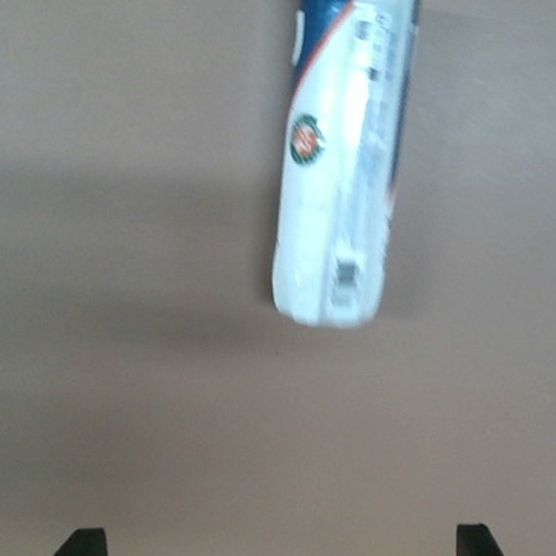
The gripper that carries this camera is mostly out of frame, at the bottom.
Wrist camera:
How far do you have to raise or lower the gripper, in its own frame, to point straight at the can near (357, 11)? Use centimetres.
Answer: Shift 21.2 centimetres up.
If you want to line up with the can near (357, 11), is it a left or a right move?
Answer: Pretty sure it's right.
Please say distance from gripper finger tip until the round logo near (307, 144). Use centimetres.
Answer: It measures 25.5 centimetres.
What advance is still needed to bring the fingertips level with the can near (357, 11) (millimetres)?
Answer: 194 millimetres forward.
